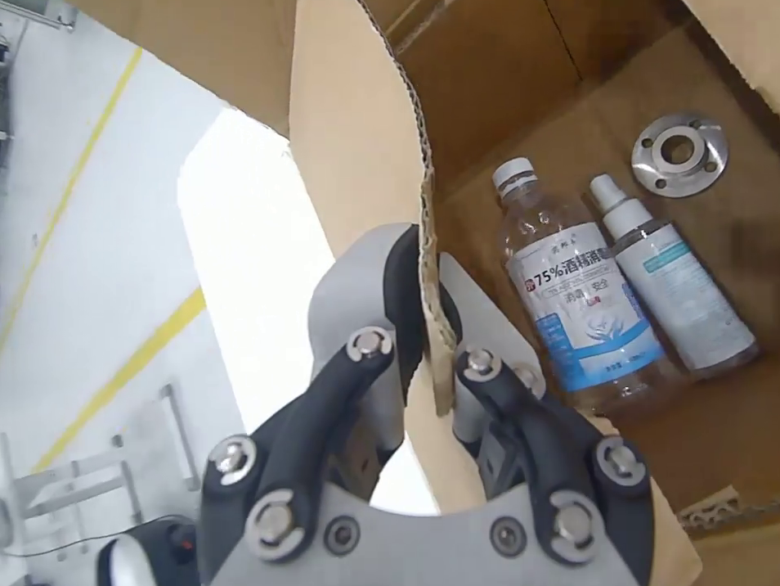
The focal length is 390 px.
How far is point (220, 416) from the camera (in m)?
1.56
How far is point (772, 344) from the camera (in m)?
0.23
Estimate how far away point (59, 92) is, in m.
2.56
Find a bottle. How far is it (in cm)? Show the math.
Position in the image: (666, 275)
Opposite edges: (602, 175), (731, 368)
Apparent span = √((731 - 602)² + (368 - 175)²) = 232 px
Physical span ≈ 12.8 cm
Distance from the camera = focal length × physical span / apparent span = 390 × 12.8 / 232 = 21.5 cm
